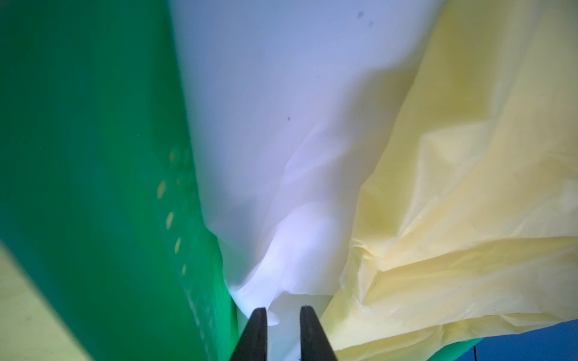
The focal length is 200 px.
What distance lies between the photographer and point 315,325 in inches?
3.03

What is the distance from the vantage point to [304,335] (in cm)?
7.3
